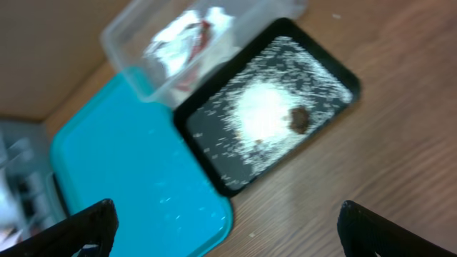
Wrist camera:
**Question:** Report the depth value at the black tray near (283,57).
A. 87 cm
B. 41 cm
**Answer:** B

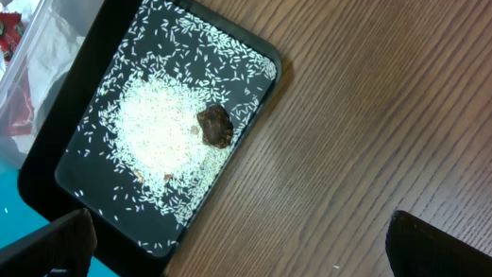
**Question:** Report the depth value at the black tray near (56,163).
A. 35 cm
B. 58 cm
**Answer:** A

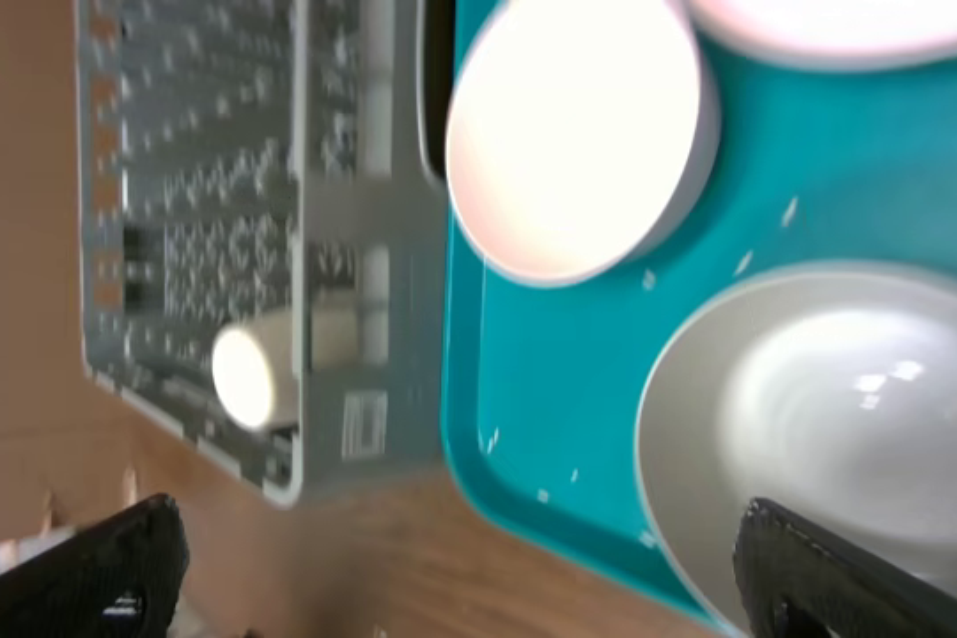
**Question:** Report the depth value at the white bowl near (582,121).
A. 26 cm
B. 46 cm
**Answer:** A

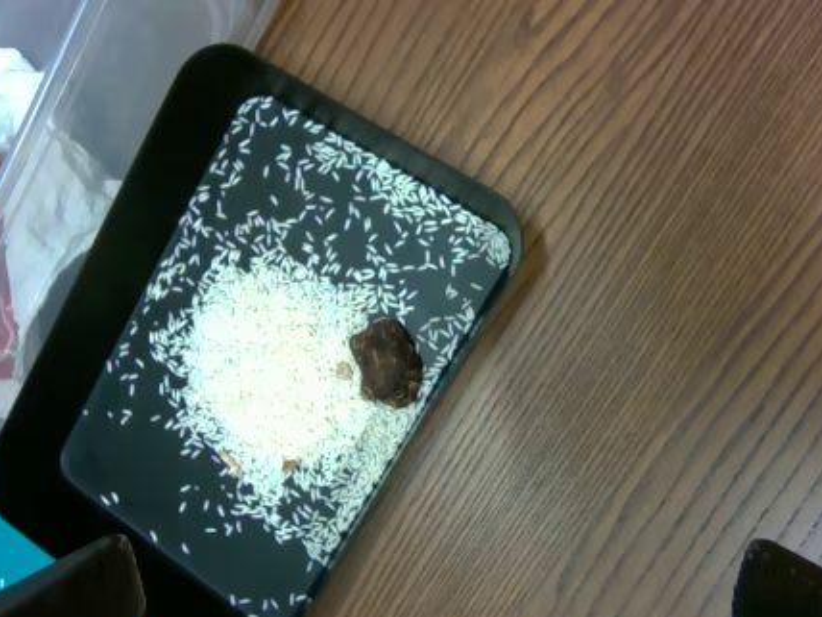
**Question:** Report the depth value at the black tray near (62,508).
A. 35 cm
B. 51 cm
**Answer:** A

